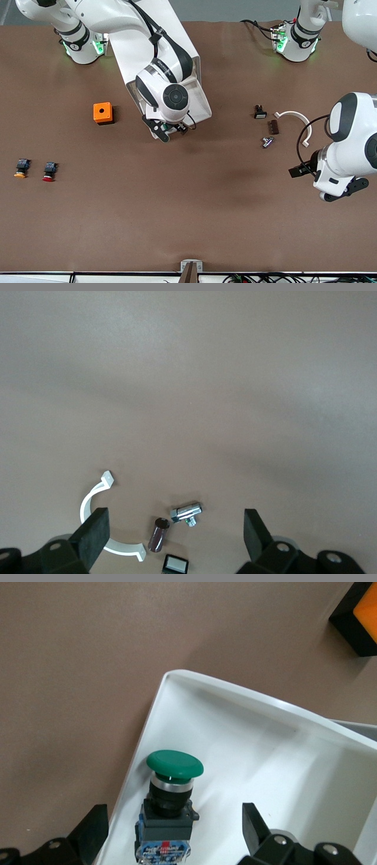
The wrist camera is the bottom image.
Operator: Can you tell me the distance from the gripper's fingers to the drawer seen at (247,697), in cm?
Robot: 9.2 centimeters
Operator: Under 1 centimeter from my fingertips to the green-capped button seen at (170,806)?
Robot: no
